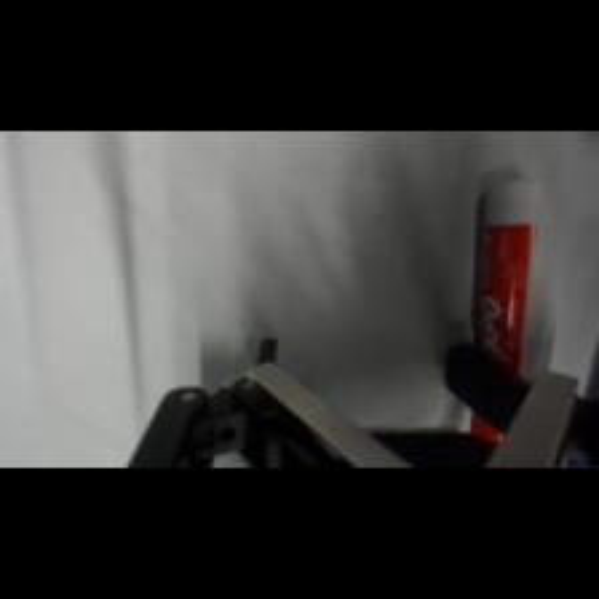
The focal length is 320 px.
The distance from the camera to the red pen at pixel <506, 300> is 4.9 inches.
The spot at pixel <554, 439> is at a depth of 3.0 inches.
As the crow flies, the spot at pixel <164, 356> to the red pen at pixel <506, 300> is 5.8 inches.
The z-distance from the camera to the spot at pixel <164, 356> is 5.9 inches.
